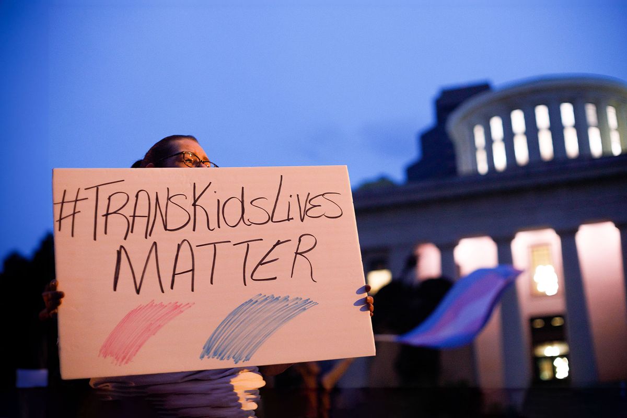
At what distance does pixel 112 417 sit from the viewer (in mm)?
2553

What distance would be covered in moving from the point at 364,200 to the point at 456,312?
17.1m

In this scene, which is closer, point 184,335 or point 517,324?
point 184,335

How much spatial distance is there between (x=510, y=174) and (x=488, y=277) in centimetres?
1501

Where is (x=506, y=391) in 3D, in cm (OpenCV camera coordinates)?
(823, 781, 2689)

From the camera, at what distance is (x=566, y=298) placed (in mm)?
31531

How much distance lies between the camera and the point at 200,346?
8.66ft

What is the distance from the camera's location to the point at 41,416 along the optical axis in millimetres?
7473

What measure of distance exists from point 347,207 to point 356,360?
30991mm

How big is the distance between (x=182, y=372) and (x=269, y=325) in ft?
1.37

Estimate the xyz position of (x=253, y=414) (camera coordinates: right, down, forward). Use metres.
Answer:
(-0.26, 0.88, 2.68)

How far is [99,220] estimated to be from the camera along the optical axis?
2.76 m

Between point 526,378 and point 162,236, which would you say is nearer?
point 162,236

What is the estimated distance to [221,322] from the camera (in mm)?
2703

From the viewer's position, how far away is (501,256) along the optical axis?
32.6 meters

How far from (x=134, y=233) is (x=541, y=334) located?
34.5 meters

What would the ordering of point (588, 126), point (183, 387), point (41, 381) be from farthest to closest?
point (588, 126), point (41, 381), point (183, 387)

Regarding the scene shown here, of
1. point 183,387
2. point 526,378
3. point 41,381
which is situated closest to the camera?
point 183,387

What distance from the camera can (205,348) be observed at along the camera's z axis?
8.64ft

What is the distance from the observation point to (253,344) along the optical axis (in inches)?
106

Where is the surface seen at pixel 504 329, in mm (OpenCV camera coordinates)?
(9709, 6123, 31984)

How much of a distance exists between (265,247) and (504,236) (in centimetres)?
3148

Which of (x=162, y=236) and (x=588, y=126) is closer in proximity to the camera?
(x=162, y=236)
